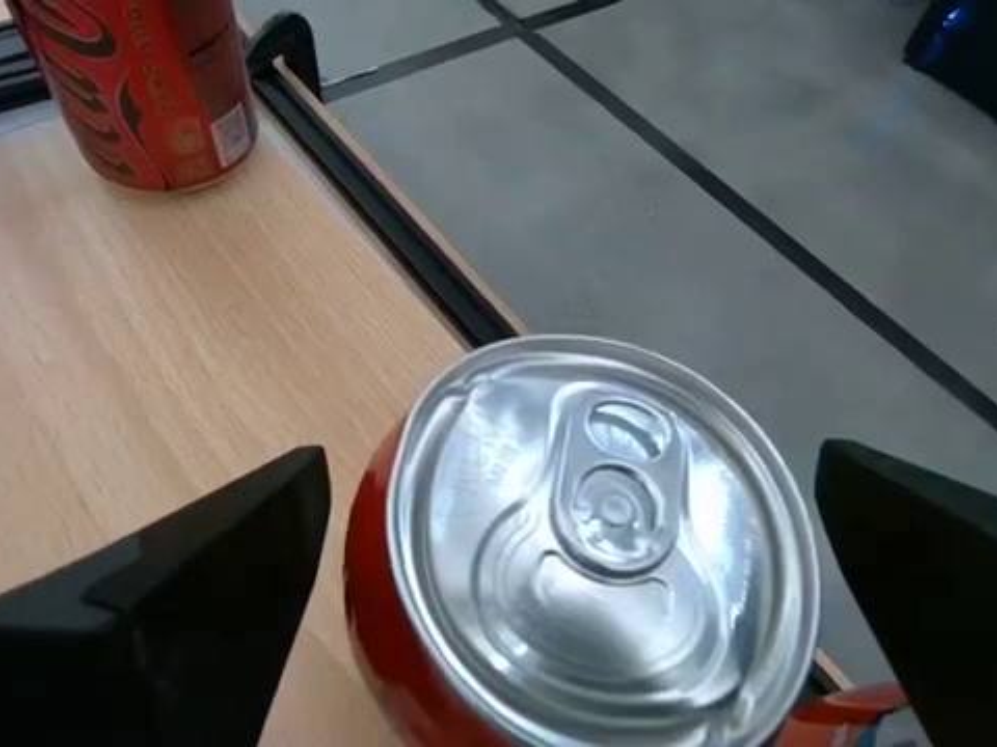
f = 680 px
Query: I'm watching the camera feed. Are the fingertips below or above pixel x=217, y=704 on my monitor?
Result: above
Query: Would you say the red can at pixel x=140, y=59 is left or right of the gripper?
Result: left
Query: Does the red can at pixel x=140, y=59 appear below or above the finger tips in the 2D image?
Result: above
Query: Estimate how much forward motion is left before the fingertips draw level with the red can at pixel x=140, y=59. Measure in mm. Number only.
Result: 132
